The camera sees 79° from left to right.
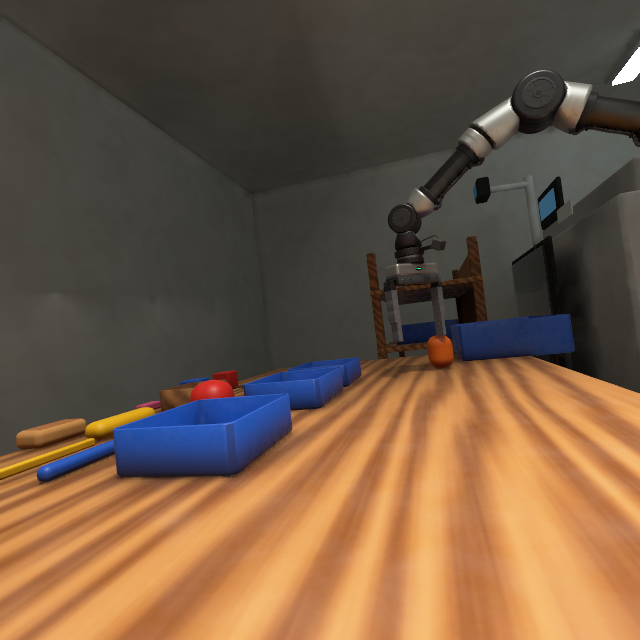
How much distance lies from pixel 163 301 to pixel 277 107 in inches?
108.57

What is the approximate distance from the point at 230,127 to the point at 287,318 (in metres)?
3.37

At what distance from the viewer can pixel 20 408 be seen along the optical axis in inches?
114.54

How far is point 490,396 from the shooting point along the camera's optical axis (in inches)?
23.00

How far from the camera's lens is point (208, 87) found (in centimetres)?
428.1

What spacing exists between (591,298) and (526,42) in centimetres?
283.9

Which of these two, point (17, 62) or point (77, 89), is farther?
point (77, 89)

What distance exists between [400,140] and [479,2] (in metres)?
2.49

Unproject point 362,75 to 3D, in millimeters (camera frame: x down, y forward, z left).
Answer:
(-2755, 4377, -479)

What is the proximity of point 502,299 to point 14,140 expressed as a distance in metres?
6.37

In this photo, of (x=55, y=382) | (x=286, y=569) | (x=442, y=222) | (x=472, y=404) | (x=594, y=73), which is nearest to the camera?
(x=286, y=569)

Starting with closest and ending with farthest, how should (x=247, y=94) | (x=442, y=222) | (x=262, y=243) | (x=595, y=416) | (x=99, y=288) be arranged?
(x=595, y=416) → (x=99, y=288) → (x=247, y=94) → (x=442, y=222) → (x=262, y=243)

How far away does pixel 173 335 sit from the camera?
15.545 feet

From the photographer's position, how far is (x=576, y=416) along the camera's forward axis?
42.8 centimetres

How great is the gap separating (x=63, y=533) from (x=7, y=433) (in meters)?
3.33

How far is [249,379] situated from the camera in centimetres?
128.3

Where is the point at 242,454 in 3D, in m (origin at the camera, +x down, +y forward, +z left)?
(0.128, 0.371, 0.074)

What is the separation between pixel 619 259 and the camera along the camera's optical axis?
2972 mm

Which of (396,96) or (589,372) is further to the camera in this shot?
(396,96)

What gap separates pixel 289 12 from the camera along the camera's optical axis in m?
3.42

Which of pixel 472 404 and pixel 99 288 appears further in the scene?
pixel 99 288

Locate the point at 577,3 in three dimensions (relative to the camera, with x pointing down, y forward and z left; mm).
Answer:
(-3005, 3689, -2445)

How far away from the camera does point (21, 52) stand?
10.705ft
